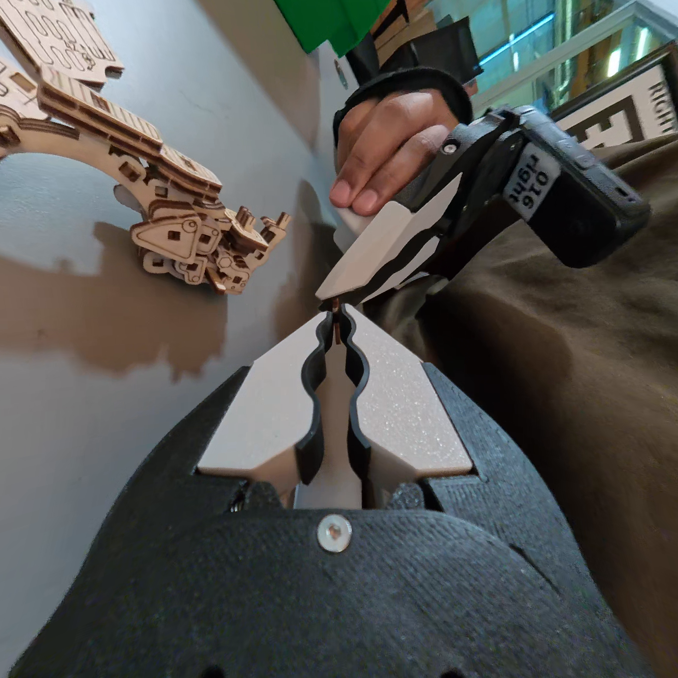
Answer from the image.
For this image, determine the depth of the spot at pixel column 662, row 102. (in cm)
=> 52.8 cm
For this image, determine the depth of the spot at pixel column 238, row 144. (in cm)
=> 16.7 cm
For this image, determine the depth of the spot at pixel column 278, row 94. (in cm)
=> 22.0 cm
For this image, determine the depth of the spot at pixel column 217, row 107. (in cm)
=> 15.8 cm
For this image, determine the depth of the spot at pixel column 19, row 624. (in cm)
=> 6.3 cm
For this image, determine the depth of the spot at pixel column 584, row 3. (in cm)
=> 317.4 cm
